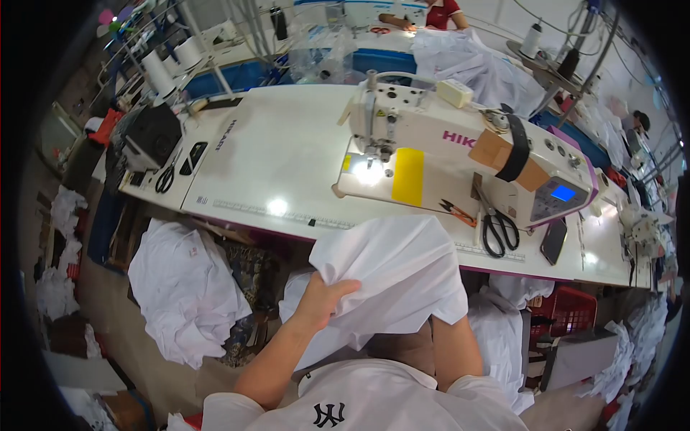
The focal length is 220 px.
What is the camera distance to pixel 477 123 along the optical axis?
0.948ft

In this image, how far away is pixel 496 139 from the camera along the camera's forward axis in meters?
0.29

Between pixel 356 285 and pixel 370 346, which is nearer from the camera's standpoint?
pixel 356 285

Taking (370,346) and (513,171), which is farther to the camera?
(370,346)

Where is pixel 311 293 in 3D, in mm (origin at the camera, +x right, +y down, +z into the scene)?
(-71, 115, 352)

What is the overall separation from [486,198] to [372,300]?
361mm

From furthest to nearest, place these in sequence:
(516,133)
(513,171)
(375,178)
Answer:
(375,178)
(513,171)
(516,133)

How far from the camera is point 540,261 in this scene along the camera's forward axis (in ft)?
1.36

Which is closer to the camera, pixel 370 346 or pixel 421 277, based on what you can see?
pixel 421 277

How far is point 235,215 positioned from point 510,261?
2.253ft

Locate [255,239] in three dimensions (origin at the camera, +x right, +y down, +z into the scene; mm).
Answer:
(-364, 56, 756)

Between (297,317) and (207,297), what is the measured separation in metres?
0.49

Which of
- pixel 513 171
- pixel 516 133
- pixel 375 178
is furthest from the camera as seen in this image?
pixel 375 178

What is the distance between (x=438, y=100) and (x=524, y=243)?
1.332 ft

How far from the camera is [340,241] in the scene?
38.5cm

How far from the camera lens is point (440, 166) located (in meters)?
0.52

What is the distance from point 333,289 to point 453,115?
1.126 ft

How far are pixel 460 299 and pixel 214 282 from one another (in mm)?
744

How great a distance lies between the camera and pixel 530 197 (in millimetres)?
349

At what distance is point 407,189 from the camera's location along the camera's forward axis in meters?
0.49

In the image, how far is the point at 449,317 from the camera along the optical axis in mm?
351

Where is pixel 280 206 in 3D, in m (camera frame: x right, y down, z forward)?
(-0.174, -0.041, 0.499)

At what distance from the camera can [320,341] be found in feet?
1.60
